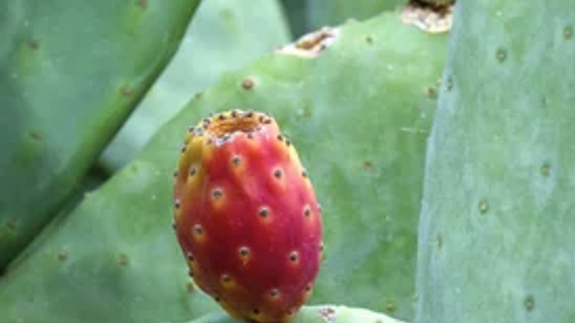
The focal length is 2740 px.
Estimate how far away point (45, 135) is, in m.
1.17
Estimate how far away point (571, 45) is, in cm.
86.3
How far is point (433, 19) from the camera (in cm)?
118.8
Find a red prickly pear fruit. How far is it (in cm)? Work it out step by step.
Pixel: (248, 217)
Edge pixels: (221, 112), (273, 321)
Span in pixels = sqrt((273 - 221)^2 + (321 - 112)^2) = 215 px
Real span ≈ 7.6 cm
Distance from the camera = focal length * real span / span in pixels = 2740 * 7.6 / 215 = 96.9 cm
